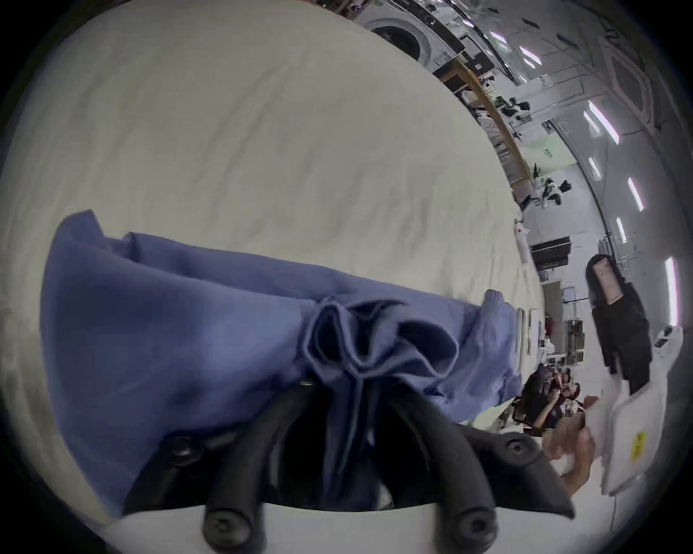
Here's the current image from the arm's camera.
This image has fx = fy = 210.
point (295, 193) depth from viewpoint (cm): 11
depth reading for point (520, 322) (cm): 35
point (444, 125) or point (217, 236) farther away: point (444, 125)
